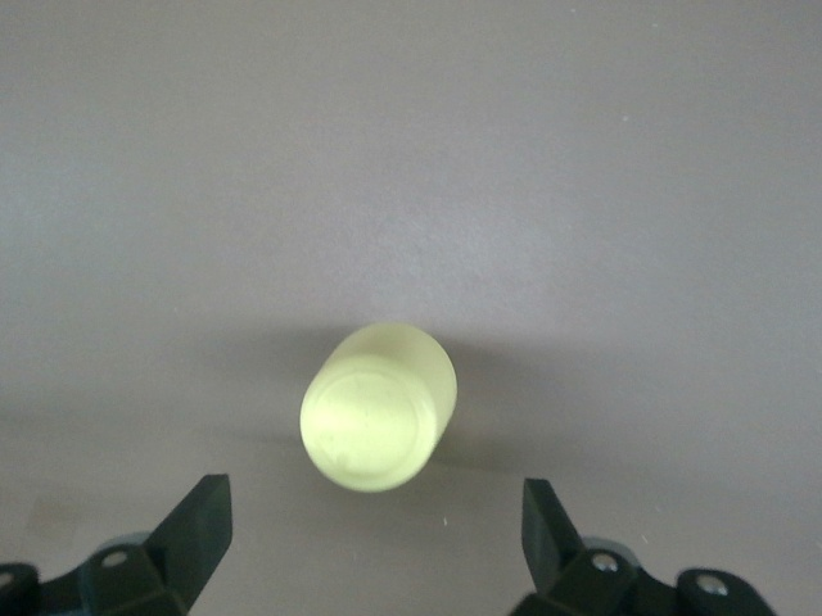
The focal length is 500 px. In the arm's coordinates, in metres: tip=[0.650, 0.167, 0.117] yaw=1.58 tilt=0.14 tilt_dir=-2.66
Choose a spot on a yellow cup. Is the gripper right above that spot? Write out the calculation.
Yellow cup: pixel (380, 398)
Where the gripper would land: (392, 459)
Error right in the image ≈ -0.004 m
Error up in the image ≈ 0.025 m
Image right, in the arm's axes = (cos(yaw), sin(yaw)) = (cos(1.58), sin(1.58)) = (-0.009, 1.000)
Image up, in the arm's axes = (-sin(yaw), cos(yaw)) = (-1.000, -0.009)
Move = error right · image right + error up · image up = -0.004 · (-0.009, 1.000) + 0.025 · (-1.000, -0.009) = (-0.025, -0.004) m
Target = tip + move = (0.650, 0.167) + (-0.025, -0.004) = (0.625, 0.163) m
Length of the move = √((-0.025)² + (-0.004)²) = 0.025 m
Lined up (within 0.02 m)? 0.025 ≥ 0.02, so no
